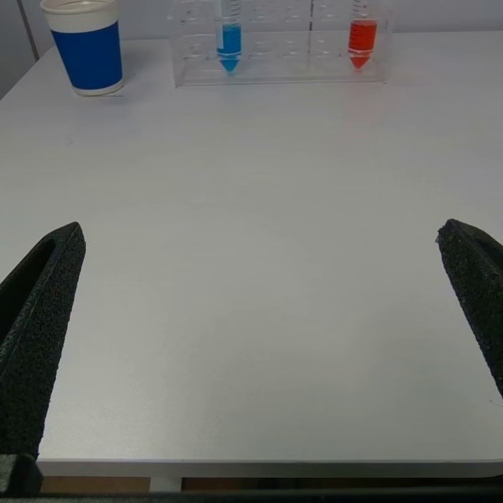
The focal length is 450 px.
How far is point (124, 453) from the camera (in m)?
0.21
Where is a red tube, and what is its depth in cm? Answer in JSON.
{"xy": [362, 42], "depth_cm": 47.9}
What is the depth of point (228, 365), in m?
0.24
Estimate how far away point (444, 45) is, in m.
0.59
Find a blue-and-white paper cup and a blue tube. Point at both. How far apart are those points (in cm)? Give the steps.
Blue-and-white paper cup: at (89, 48), depth ~ 46.4 cm
Blue tube: at (228, 46), depth ~ 49.0 cm
Difference in the image plane ~ 14.4 cm
Depth difference = 49.0 - 46.4 = 2.6 cm
Straight-line distance = sqrt(difference in the image plane**2 + depth difference**2) = sqrt(14.4**2 + 2.6**2) = 14.6 cm
